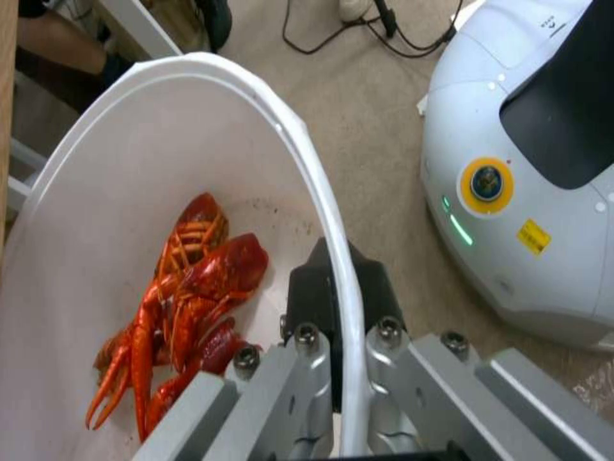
lens-to-point at (178,298) distance (cm) ... 20
depth to the point at (96,77) (cm) ... 136
distance from camera to the point at (303,37) (cm) ... 118
depth to the point at (541,61) (cm) ... 57
nearest pick (the point at (355,45), the point at (399,237)) ... point at (399,237)
